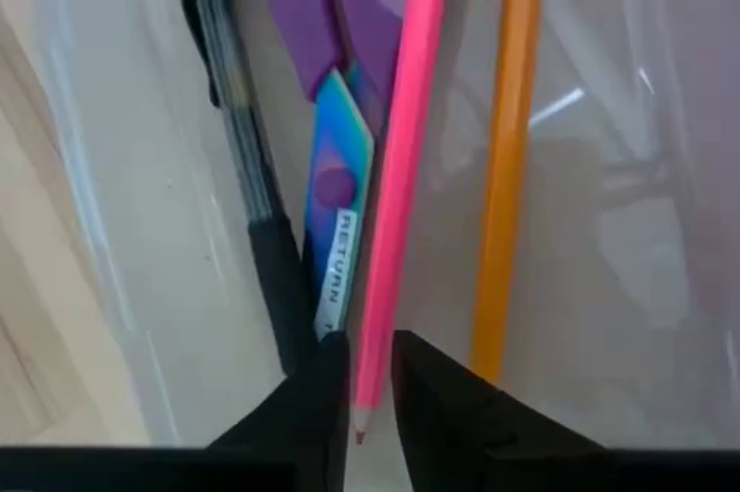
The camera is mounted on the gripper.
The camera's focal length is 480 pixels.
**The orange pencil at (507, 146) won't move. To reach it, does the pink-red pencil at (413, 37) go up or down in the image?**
Down.

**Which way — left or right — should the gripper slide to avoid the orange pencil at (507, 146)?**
Left.

